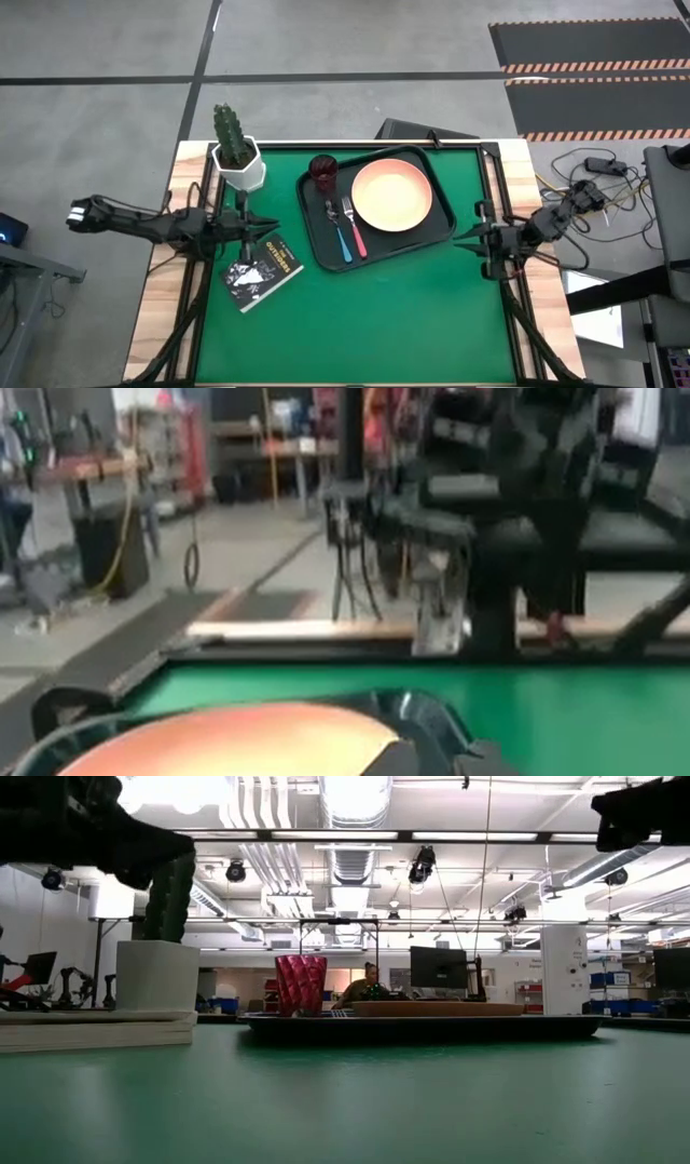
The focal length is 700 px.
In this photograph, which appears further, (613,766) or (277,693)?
(277,693)

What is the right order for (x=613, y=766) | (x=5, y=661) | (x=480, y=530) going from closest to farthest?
1. (x=613, y=766)
2. (x=480, y=530)
3. (x=5, y=661)

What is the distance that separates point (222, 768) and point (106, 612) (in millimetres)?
3186

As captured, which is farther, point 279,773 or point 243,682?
point 243,682

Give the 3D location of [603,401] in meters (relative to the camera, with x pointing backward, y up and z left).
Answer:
(-0.596, 0.152, -0.219)

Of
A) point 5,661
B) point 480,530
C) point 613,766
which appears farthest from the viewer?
point 5,661

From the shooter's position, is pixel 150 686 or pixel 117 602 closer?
pixel 150 686

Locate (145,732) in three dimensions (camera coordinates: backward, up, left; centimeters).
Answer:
(-54.5, -11.9, 15.8)

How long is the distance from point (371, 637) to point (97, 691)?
304 mm

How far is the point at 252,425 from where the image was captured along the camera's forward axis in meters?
4.77

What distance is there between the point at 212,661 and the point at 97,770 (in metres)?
0.30

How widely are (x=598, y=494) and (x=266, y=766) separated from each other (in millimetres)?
353

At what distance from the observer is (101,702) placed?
67.3 cm

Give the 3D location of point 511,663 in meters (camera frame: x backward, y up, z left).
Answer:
(-0.731, -0.088, -0.178)

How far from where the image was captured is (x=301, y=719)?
0.56 metres

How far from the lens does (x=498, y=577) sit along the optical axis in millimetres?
724

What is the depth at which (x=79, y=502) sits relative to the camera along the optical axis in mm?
3710

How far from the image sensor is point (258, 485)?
4.85m

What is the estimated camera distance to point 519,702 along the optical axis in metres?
0.64

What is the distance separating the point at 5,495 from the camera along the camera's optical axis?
12.046ft

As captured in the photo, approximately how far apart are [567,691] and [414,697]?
15.1 cm

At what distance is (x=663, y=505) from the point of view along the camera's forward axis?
1043 millimetres

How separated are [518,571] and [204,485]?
428.1 cm
